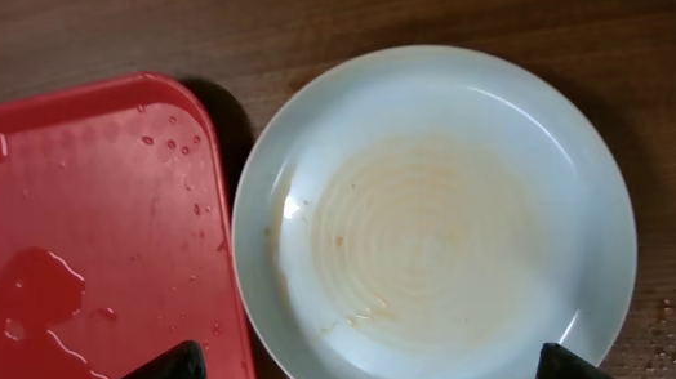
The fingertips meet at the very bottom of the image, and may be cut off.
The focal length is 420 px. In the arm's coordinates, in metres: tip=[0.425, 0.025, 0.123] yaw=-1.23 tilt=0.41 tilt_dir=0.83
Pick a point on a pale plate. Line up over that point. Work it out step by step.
Pale plate: pixel (435, 224)
Where the gripper would land: (419, 259)
Gap right in the image ≈ 0.009 m
Gap up in the image ≈ 0.018 m
Image right, in the arm's axes = (cos(yaw), sin(yaw)) = (cos(-1.23), sin(-1.23)) = (0.334, -0.942)
Image up, in the arm's axes = (-sin(yaw), cos(yaw)) = (0.942, 0.334)
Move = gap right × image right + gap up × image up = 0.009 × (0.334, -0.942) + 0.018 × (0.942, 0.334) = (0.020, -0.002) m
Goal = tip + move = (0.425, 0.025) + (0.020, -0.002) = (0.445, 0.023) m
Distance to move = √(0.020² + (-0.002)²) = 0.02010 m
Lined up before the move (within 0.02 m)? 0.02010 ≥ 0.02, so no
